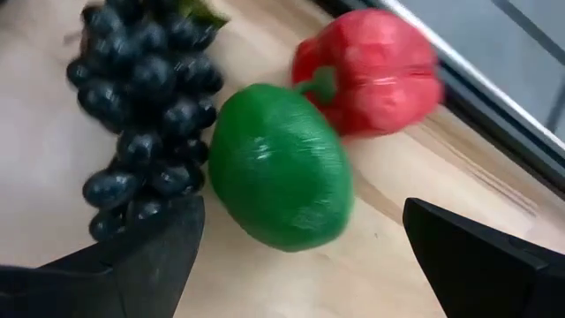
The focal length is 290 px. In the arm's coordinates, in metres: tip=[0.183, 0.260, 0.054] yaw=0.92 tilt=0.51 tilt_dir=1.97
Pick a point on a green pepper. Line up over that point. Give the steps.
Green pepper: pixel (282, 177)
Spot straight below the gripper: (298, 208)
Error right in the image ≈ -0.007 m
Error up in the image ≈ 0.013 m
Image right, in the arm's axes = (cos(yaw), sin(yaw)) = (cos(0.92), sin(0.92)) = (0.606, 0.796)
Image up, in the arm's axes = (-sin(yaw), cos(yaw)) = (-0.796, 0.606)
Move = error right × image right + error up × image up = -0.007 × (0.606, 0.796) + 0.013 × (-0.796, 0.606) = (-0.015, 0.002) m
New position = tip + move = (0.183, 0.260) + (-0.015, 0.002) = (0.168, 0.262) m
Distance to move = √((-0.015)² + 0.002²) = 0.015 m
Already lined up (within 0.02 m)? 0.015 < 0.02, so yes
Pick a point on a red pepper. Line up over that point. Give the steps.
Red pepper: pixel (371, 68)
Spot straight below the gripper: (298, 208)
Error right in the image ≈ 0.045 m
Error up in the image ≈ 0.072 m
Image right, in the arm's axes = (cos(yaw), sin(yaw)) = (cos(0.92), sin(0.92)) = (0.606, 0.796)
Image up, in the arm's axes = (-sin(yaw), cos(yaw)) = (-0.796, 0.606)
Move = error right × image right + error up × image up = 0.045 × (0.606, 0.796) + 0.072 × (-0.796, 0.606) = (-0.030, 0.079) m
New position = tip + move = (0.183, 0.260) + (-0.030, 0.079) = (0.153, 0.339) m
Distance to move = √((-0.030)² + 0.079²) = 0.085 m
Already lined up (within 0.02 m)? 0.085 ≥ 0.02, so no
